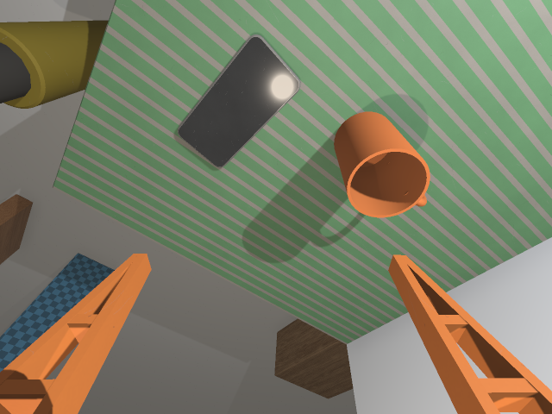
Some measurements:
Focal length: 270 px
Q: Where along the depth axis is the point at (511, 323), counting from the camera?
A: about 42.3 cm
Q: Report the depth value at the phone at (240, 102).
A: about 33.3 cm
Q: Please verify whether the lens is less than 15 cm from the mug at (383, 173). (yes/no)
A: no
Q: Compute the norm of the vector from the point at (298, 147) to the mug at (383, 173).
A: about 11.4 cm
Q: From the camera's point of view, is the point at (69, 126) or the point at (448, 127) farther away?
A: the point at (69, 126)
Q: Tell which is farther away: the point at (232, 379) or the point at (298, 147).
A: the point at (232, 379)
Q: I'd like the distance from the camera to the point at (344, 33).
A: about 29.3 cm
